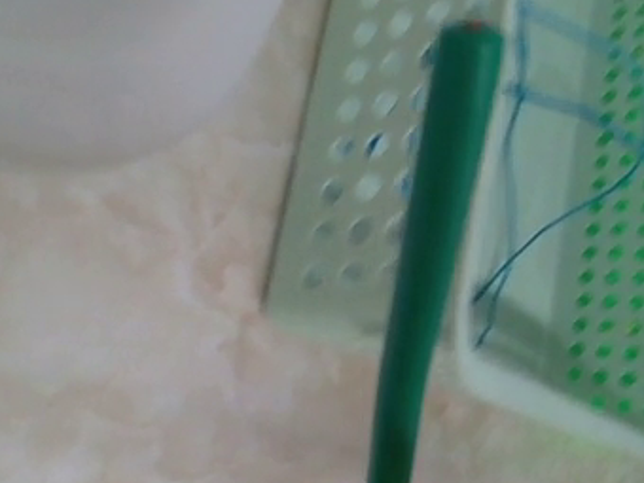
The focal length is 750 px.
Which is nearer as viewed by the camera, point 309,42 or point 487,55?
point 487,55

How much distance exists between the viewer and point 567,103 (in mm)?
456

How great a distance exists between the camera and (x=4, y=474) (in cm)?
18.3

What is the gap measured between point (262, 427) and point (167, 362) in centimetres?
4.7

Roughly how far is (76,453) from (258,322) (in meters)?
0.075

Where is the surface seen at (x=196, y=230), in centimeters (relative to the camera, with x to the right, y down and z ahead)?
(-3.8, -0.3, 23.3)

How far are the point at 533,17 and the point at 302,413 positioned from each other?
0.271 m

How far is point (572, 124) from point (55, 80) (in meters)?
0.425

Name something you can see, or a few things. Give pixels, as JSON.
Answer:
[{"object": "thin dark green cable", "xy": [423, 328]}]

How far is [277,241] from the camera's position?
10.23 inches

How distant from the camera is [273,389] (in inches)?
10.09

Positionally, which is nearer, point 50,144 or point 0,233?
point 50,144

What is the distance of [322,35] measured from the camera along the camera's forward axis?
28.0cm

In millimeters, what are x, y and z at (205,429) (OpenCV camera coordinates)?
(-36, 59, 233)

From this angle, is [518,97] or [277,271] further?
[518,97]

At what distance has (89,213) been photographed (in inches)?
8.08

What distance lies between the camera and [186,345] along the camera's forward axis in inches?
8.98

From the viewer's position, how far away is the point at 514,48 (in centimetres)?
39.8
